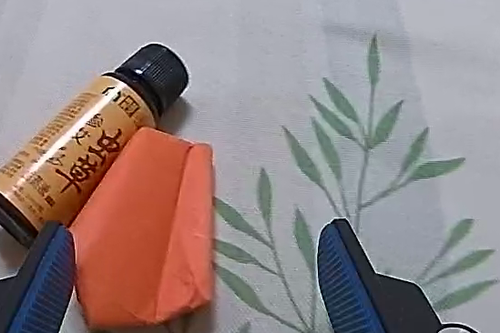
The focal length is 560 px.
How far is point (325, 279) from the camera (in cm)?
11.3
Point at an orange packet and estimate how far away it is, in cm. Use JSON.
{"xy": [147, 236], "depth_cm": 13.8}
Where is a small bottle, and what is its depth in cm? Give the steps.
Pixel: (87, 145)
Endpoints: (60, 110), (111, 164)
Size in the image = sqrt((111 - 60)^2 + (164 - 110)^2) = 74 px
True size ≈ 2.1 cm
Distance = focal length * true size / size in the image = 560 * 2.1 / 74 = 15.9 cm
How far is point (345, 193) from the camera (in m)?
0.159
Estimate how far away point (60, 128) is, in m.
0.153
